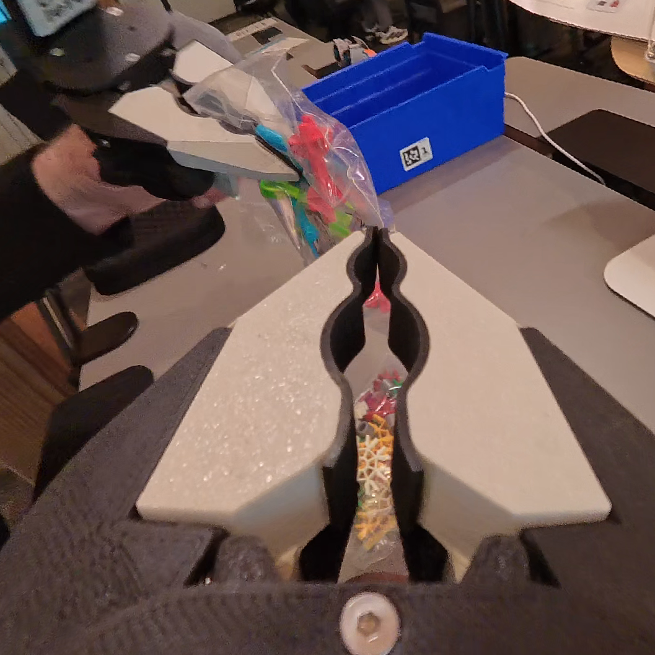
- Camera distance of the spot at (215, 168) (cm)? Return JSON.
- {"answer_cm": 24.8}
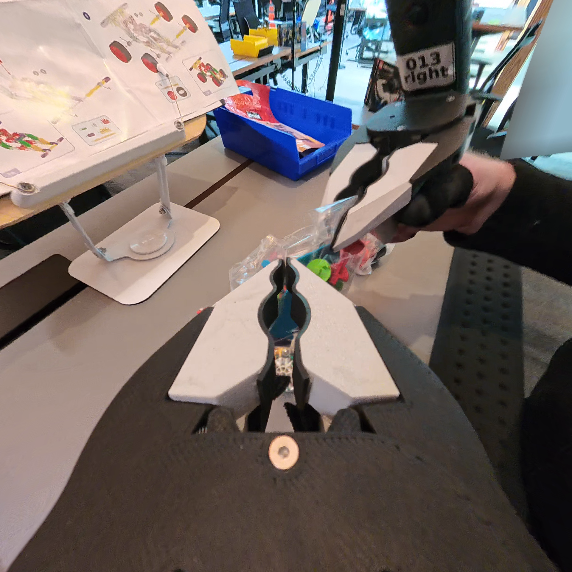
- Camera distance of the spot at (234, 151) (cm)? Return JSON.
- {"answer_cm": 65.4}
